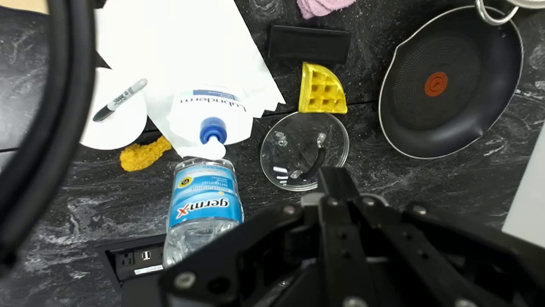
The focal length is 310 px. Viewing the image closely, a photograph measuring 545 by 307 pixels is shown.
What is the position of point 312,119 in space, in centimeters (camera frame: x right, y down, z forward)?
(6.8, -6.3, 55.9)

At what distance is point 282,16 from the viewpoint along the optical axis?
0.466 meters

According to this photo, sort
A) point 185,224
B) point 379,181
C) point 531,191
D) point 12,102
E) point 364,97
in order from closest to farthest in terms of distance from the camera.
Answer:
point 185,224, point 12,102, point 364,97, point 379,181, point 531,191

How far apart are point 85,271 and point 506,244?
70.1 centimetres

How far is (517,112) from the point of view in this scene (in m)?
0.655

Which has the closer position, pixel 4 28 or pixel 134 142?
pixel 4 28

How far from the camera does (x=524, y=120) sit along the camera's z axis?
66.9 cm

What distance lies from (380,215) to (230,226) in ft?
1.062

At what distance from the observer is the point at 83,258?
59.1 cm

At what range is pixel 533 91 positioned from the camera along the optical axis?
63.6cm

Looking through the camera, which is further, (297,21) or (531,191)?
(531,191)

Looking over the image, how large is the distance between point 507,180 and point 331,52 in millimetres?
585

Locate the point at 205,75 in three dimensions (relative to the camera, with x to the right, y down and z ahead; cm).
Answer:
(-10.6, -12.1, 48.0)

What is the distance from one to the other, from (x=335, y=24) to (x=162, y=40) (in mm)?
262

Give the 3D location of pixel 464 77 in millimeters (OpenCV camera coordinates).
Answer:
(351, -143, 580)

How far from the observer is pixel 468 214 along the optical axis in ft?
2.560

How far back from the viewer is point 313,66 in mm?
484

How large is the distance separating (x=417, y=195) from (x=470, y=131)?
0.593 feet

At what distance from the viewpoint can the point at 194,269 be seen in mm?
89

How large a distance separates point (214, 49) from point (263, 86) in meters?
0.095

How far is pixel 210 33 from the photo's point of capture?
1.490ft

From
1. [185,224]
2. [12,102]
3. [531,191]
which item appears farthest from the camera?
[531,191]

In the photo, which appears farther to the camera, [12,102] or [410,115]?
[410,115]
